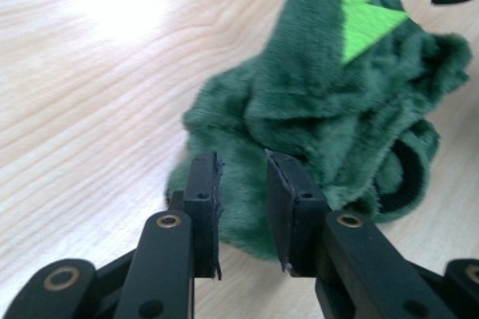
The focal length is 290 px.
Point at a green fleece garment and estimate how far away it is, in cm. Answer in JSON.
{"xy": [300, 104], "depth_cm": 13.3}
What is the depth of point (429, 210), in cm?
19.0
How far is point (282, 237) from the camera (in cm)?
8.5
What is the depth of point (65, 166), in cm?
16.6
